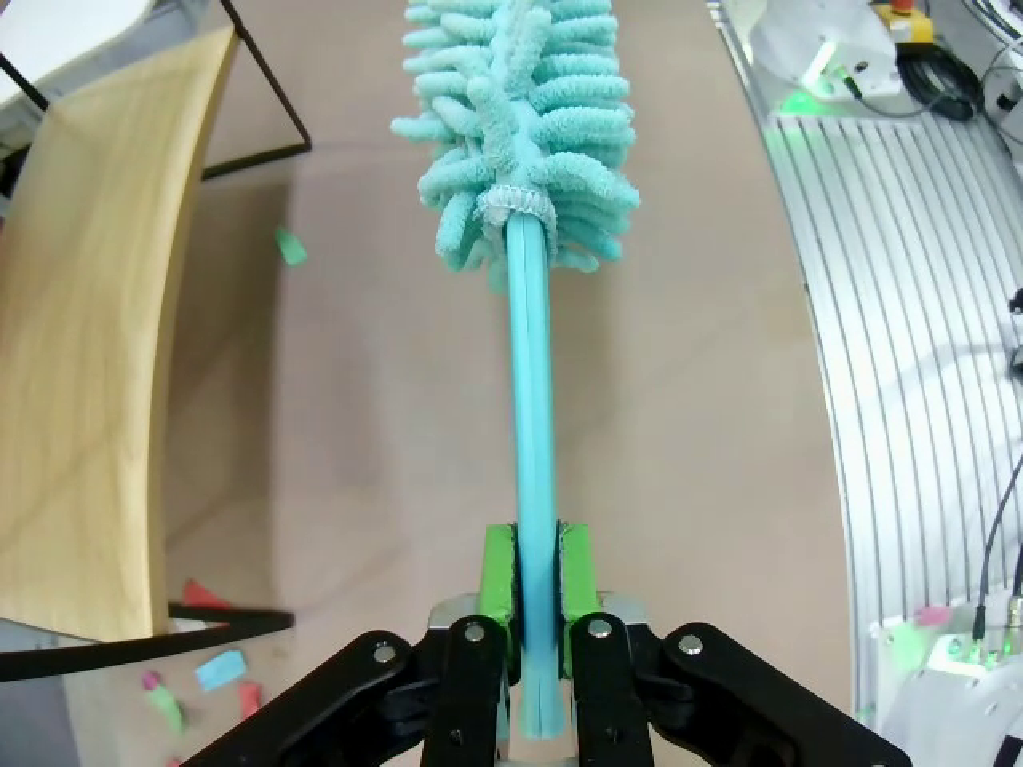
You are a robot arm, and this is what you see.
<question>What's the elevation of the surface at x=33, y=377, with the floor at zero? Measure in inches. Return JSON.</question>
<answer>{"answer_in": 6.4}</answer>
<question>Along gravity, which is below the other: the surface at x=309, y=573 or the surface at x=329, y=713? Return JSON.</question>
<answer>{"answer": "surface at x=309, y=573"}</answer>
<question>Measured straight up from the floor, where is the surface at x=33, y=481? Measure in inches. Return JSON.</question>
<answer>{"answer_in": 6.4}</answer>
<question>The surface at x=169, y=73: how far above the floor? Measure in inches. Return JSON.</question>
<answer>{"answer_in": 6.4}</answer>
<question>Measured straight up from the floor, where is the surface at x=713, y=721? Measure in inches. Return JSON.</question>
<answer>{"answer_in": 11.3}</answer>
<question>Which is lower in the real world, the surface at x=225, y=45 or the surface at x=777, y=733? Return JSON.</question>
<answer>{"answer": "surface at x=225, y=45"}</answer>
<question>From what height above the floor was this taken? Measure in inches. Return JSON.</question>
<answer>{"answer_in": 15.3}</answer>
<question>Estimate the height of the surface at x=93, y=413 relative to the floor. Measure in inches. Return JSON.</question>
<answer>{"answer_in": 6.4}</answer>
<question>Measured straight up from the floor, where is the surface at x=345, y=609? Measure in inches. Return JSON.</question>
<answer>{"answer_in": 0.0}</answer>
